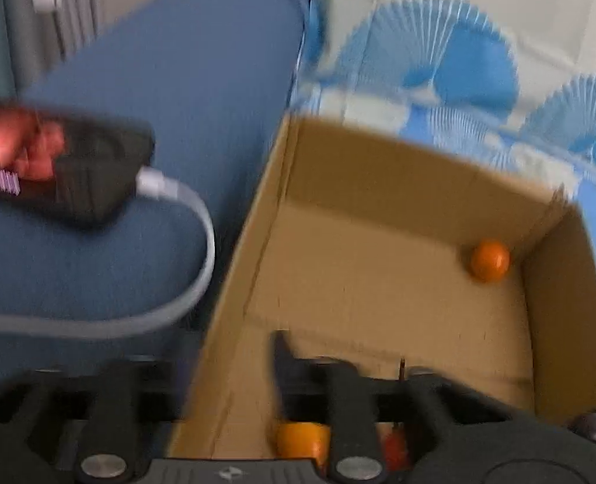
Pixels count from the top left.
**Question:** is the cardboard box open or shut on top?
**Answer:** open

**Question:** Is it the case that the phone at (42, 163) lies farther from the camera than the blue sofa armrest at (192, 69)? Reply YES or NO.
**Answer:** NO

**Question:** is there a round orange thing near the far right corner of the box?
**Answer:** Yes, there's one sitting near that corner.

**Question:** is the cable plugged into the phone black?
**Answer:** no, it's white

**Question:** I'd like the distance from the camera to the orange fruit at (302, 439). Measure in cm.
**Answer:** Roughly 25.5 centimeters

**Question:** Which is at a greater distance from the camera, the spot at (24, 355) or the box at (561, 312)?
**Answer:** The box at (561, 312)

